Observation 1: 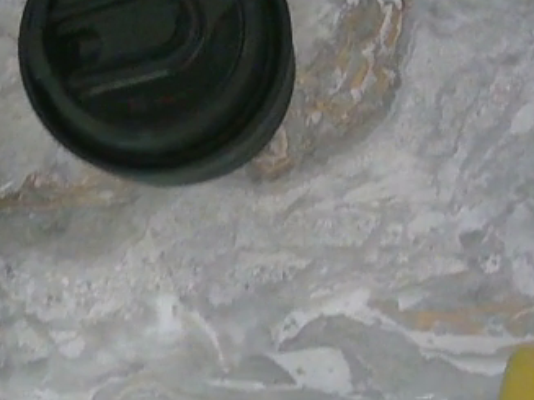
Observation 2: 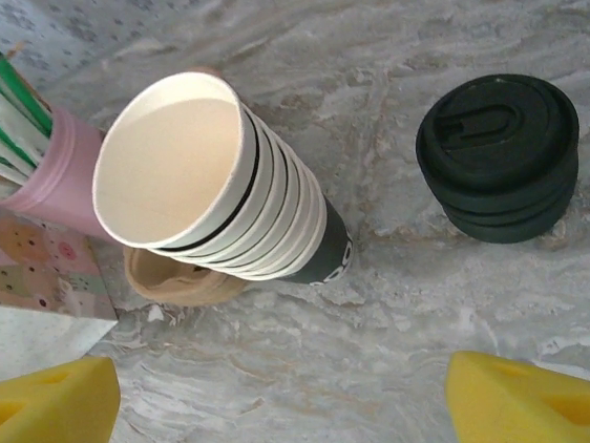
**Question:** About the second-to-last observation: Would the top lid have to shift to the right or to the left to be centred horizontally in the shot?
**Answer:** Right

